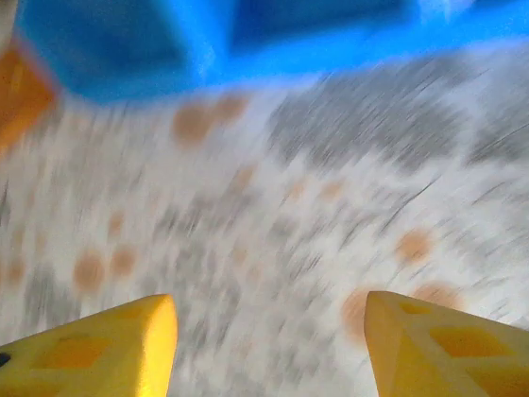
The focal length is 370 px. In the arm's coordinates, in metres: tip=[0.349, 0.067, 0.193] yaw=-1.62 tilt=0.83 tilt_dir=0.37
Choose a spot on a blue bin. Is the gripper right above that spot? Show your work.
Blue bin: at (127, 21)
Where the gripper would land: (375, 293)
Error right in the image ≈ -0.222 m
Error up in the image ≈ 0.275 m
Image right, in the arm's axes = (cos(yaw), sin(yaw)) = (cos(-1.62), sin(-1.62)) = (-0.049, -0.999)
Image up, in the arm's axes = (-sin(yaw), cos(yaw)) = (0.999, -0.049)
Move = error right × image right + error up × image up = -0.222 × (-0.049, -0.999) + 0.275 × (0.999, -0.049) = (0.286, 0.208) m
New position = tip + move = (0.349, 0.067) + (0.286, 0.208) = (0.635, 0.275) m
Distance to move = √(0.286² + 0.208²) = 0.354 m
Lined up (within 0.02 m)? 0.354 ≥ 0.02, so no
